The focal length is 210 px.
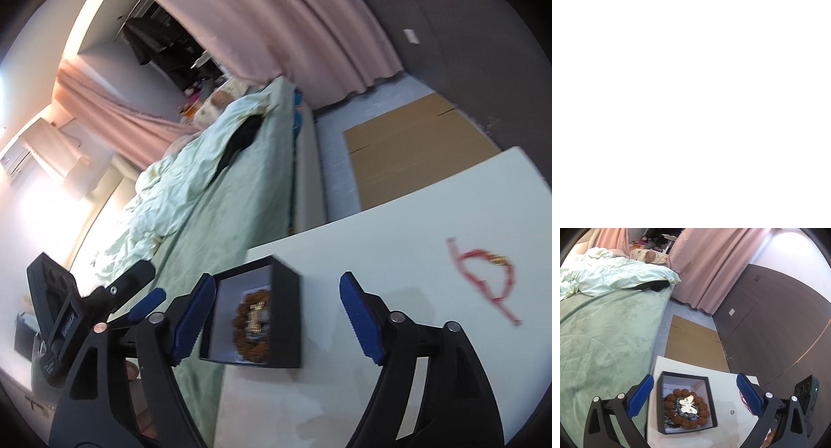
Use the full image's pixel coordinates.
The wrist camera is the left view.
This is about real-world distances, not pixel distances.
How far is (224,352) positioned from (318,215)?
0.561m

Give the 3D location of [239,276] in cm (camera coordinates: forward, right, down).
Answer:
(26.7, -4.8, 7.3)

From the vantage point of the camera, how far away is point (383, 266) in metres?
0.196

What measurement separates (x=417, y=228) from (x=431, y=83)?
128.3 centimetres

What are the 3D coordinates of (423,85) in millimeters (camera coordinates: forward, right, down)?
(920, 957, -882)

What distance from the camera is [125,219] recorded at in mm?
1156

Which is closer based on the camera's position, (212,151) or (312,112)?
(212,151)

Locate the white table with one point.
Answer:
[397,241]

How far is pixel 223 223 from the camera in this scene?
19.25 inches

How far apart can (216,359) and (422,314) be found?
9.09 inches

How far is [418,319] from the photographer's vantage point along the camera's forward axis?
0.466 feet

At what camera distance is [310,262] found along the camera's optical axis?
26.5 centimetres

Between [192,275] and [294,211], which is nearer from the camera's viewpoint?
[192,275]

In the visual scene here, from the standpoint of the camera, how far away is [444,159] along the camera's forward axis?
25.24 inches

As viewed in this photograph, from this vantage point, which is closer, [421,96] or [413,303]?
[413,303]

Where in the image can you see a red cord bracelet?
[483,276]

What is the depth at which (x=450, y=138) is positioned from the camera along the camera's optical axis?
650mm

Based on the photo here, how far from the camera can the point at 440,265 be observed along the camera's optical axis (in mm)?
153

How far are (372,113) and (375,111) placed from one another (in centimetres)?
2.6
